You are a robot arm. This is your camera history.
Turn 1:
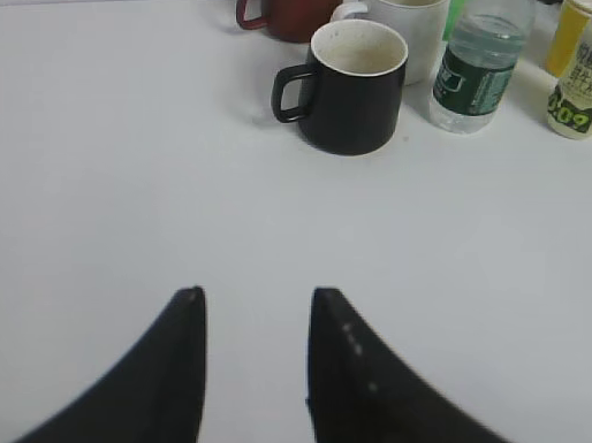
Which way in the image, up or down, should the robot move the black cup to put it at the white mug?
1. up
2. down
1.
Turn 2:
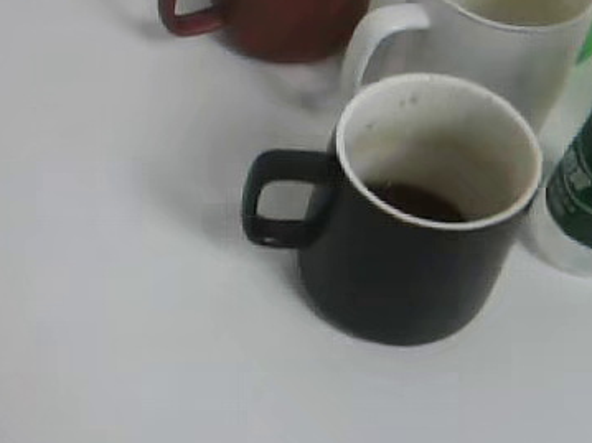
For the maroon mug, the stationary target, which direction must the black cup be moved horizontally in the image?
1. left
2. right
1.
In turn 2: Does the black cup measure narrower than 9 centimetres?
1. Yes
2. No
2.
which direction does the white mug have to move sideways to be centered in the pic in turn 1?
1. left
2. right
1.
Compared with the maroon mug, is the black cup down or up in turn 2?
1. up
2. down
2.
